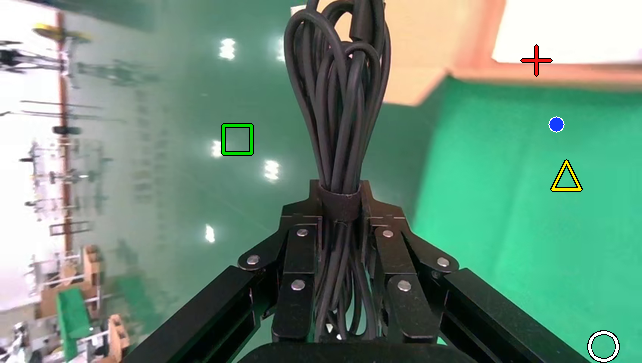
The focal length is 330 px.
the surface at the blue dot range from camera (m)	0.329
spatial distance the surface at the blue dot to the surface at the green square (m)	0.604
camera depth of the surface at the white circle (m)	0.316
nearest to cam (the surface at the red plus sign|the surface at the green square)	surface at the red plus sign
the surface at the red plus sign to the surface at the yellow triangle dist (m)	0.122
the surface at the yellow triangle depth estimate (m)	0.326
